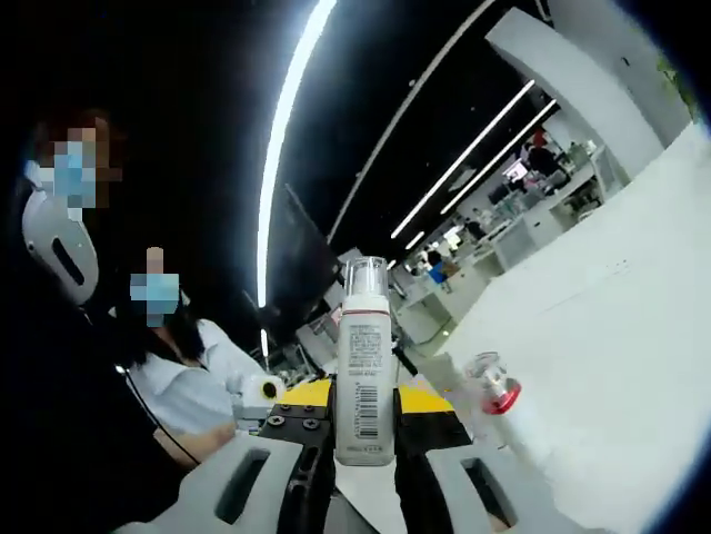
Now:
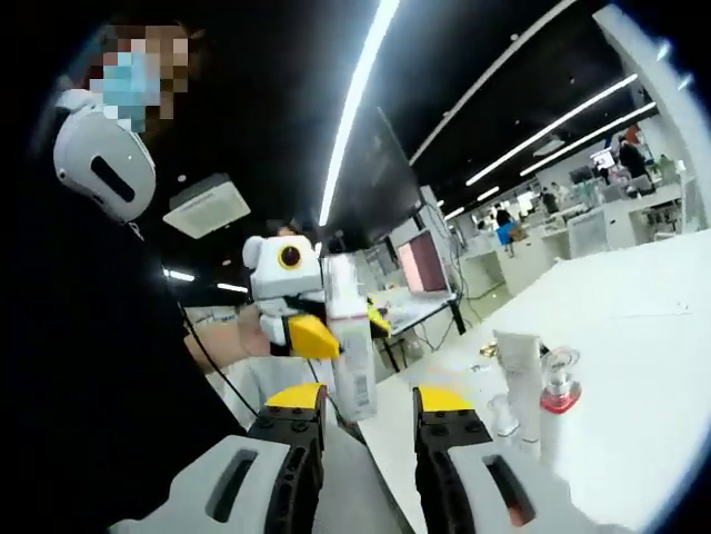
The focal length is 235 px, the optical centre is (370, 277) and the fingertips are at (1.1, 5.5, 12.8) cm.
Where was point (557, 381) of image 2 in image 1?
[485, 384]
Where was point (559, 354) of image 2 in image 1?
[481, 360]
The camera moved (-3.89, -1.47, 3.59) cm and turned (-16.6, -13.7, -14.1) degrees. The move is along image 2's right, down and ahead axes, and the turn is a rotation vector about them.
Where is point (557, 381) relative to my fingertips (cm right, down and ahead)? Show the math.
Same point in image 1: (485, 384)
Lens distortion: too large to triangulate
Estimated depth ≈ 14.5 cm
Right of the camera ≈ 16.8 cm
Down from the camera ≈ 9.3 cm
Offset = (right, down, depth) - fingertips = (16.8, 9.3, 14.5) - (1.1, 5.5, 12.8) = (15.7, 3.8, 1.7) cm
Between the fingers? no
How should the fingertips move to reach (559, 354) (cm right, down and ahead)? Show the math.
Same point in image 1: (481, 360)
Lens distortion: too large to triangulate
Estimated depth ≈ 15.8 cm
Right of the camera ≈ 17.7 cm
Down from the camera ≈ 7.2 cm
Offset = (right, down, depth) - fingertips = (17.7, 7.2, 15.8) - (1.1, 5.5, 12.8) = (16.6, 1.7, 3.0) cm
Between the fingers? no
